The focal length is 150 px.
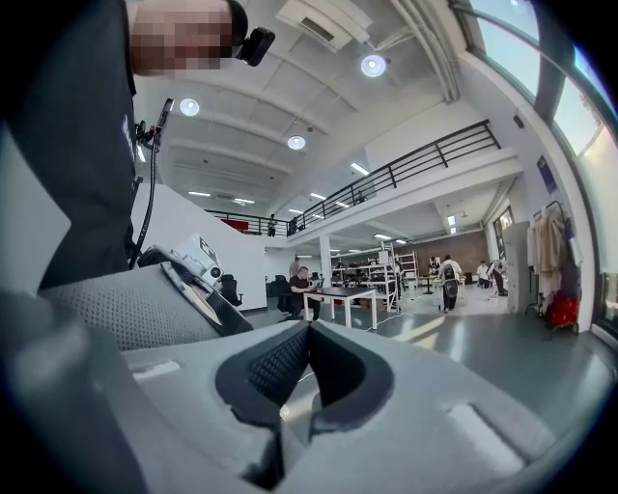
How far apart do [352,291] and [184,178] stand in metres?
8.43

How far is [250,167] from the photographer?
5.79 m

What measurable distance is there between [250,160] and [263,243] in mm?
3532

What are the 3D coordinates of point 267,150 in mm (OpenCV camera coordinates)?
(-1757, -3959, 5212)

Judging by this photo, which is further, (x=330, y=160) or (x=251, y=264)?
(x=330, y=160)

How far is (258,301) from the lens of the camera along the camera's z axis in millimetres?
4062

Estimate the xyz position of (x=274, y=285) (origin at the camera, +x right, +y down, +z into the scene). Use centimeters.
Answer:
(-79.0, 83.0, 308.3)

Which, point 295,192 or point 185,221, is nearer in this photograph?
point 185,221

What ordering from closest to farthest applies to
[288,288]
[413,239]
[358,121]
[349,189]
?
[288,288]
[358,121]
[349,189]
[413,239]

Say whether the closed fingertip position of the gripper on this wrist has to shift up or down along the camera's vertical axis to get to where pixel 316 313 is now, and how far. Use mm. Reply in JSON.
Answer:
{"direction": "down", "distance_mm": 1301}

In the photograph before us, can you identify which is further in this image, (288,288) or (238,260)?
(238,260)

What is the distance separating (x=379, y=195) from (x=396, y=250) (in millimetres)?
5177

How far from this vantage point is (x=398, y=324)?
2223 millimetres

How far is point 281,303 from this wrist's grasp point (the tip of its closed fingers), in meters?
2.95

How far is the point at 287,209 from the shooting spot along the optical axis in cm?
880.6

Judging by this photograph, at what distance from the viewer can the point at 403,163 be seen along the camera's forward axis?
294.2cm

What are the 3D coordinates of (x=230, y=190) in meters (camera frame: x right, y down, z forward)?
(-4.308, -3.044, 6.930)

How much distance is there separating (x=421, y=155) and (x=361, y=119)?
233.5 centimetres

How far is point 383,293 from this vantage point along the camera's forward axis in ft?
11.46

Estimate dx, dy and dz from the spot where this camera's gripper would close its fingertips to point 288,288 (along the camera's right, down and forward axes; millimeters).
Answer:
(-459, 810, 2816)

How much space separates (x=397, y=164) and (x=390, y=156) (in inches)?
15.24

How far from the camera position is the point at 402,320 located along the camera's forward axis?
7.736 feet

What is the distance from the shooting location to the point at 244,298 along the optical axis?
3812 mm

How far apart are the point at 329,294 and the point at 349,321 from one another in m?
0.52

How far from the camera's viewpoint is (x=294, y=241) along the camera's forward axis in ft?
20.28

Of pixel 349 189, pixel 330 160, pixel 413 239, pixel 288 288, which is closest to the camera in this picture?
pixel 288 288

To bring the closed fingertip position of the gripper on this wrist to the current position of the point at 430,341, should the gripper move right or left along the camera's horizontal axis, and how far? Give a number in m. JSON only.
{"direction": "right", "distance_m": 1.619}
